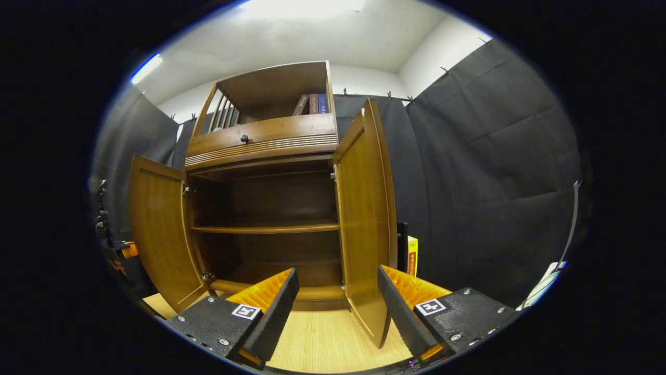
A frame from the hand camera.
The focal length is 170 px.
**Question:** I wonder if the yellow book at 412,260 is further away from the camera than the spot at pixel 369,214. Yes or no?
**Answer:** Yes.

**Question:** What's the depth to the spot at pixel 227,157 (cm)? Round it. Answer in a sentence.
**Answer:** The camera is separated from the spot at pixel 227,157 by 46 centimetres.

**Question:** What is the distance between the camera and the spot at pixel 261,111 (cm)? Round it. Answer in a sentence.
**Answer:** From where the picture was taken, the spot at pixel 261,111 is about 88 centimetres away.

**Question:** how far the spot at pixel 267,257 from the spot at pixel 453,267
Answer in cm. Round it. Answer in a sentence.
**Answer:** As the crow flies, the spot at pixel 267,257 to the spot at pixel 453,267 is 114 centimetres.

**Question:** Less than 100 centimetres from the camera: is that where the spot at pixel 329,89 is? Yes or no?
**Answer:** Yes.

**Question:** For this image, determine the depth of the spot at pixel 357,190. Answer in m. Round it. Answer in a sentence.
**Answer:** The distance from the camera to the spot at pixel 357,190 is 0.29 metres.

